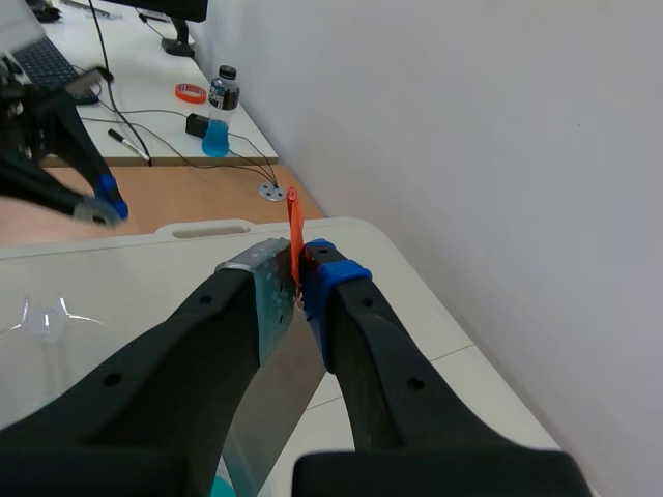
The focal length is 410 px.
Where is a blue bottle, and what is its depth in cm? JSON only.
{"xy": [224, 90], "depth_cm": 91.7}
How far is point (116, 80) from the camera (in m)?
1.126
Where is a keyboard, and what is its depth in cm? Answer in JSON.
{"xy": [42, 62], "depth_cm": 104.3}
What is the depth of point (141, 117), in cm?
103.1
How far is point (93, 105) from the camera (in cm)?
100.3
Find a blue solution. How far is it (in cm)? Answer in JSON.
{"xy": [214, 142], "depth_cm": 101.2}
